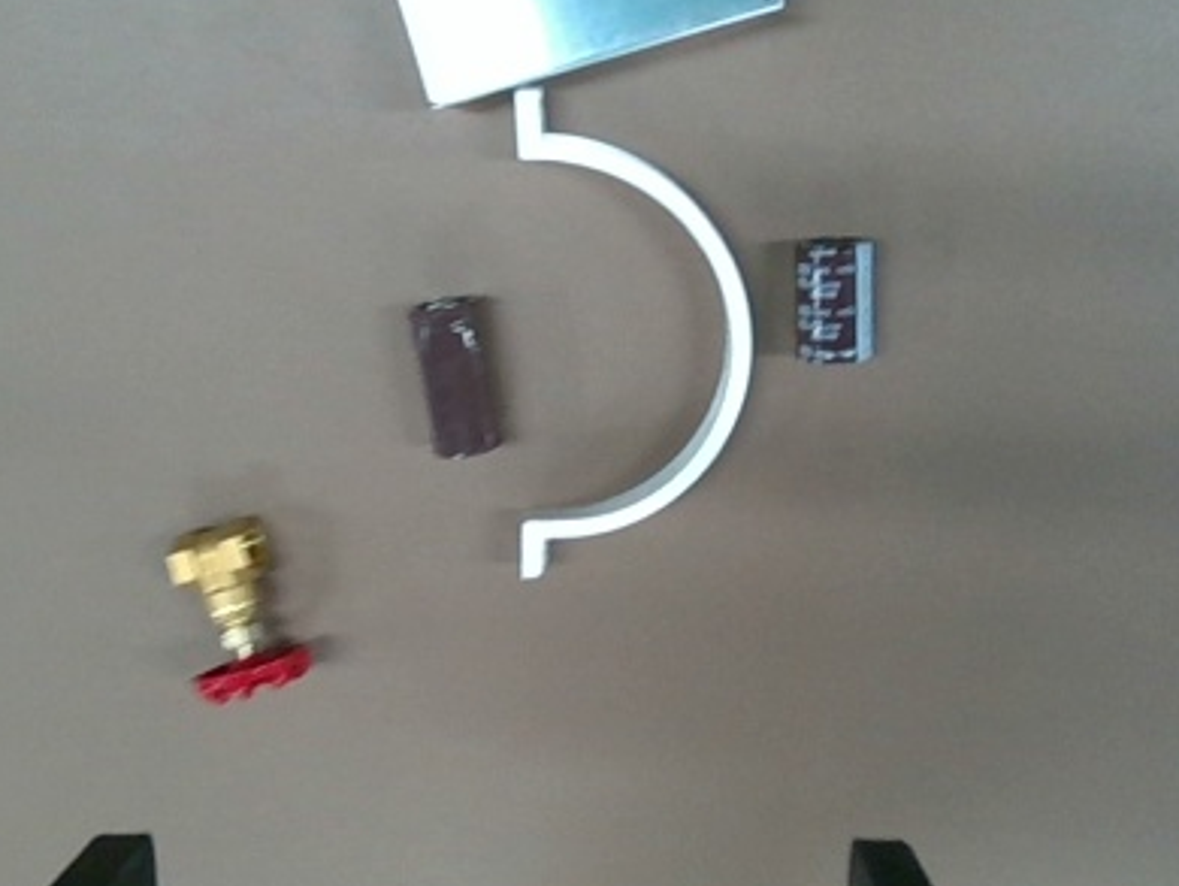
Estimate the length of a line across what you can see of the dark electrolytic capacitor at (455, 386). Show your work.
True size: about 6.3 cm
Endpoints: (445, 297), (464, 453)
Apparent size = sqrt((464 - 445)^2 + (453 - 297)^2) = 157 px
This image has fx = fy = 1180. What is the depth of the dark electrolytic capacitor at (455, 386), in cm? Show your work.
Distance from the camera = focal length * true size / apparent size = 1180 * 6.3 / 157 = 47.4 cm
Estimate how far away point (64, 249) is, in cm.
48.2
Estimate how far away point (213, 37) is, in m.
0.45
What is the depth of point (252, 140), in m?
0.47
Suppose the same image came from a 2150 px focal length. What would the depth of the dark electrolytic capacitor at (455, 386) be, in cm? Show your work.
Distance from the camera = focal length * true size / apparent size = 2150 * 6.3 / 157 = 86.3 cm
